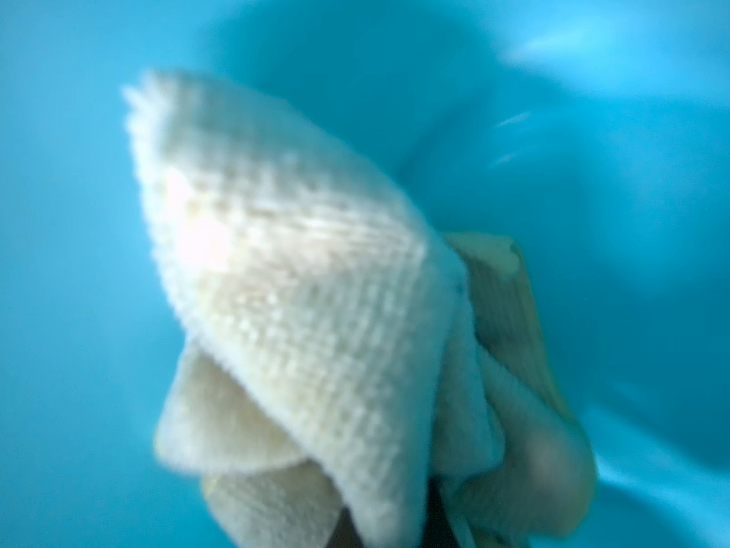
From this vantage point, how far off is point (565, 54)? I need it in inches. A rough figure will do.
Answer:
2 in
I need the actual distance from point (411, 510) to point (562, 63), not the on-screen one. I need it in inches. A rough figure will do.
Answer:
4 in
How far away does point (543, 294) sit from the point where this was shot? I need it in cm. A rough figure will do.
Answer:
9 cm
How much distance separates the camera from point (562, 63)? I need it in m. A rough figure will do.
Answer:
0.06 m
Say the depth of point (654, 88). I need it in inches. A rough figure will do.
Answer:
2 in
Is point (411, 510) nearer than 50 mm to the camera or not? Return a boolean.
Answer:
False
